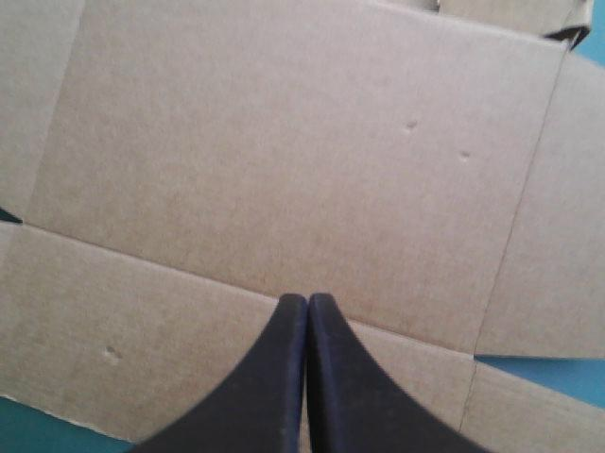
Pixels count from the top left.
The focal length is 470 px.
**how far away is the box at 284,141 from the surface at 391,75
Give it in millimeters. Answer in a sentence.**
The actual distance between the surface at 391,75 and the box at 284,141 is close to 76 mm.

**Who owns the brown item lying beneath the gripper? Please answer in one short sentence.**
The owner cannot be determined from the photo.

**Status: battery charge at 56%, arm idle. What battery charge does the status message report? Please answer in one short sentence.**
The reported battery charge is 56%.

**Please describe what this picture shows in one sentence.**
The picture shows a flattened piece of brown cardboard with fold lines lying on a blue-green surface, with dark gripper fingers visible at the bottom edge.

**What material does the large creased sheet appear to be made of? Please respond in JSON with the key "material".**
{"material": "cardboard"}

